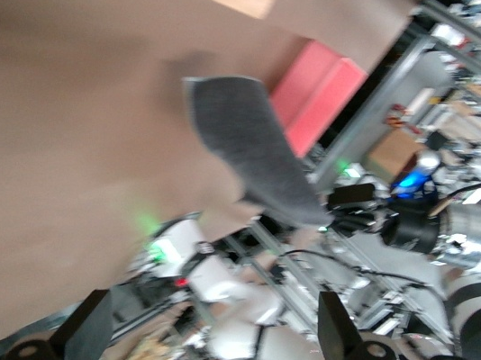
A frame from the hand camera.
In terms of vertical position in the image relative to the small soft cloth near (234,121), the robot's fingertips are further down.
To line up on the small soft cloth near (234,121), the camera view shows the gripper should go up.
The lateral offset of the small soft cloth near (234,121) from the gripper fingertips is 0.3 cm to the right.
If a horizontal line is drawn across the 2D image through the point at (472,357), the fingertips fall above it.
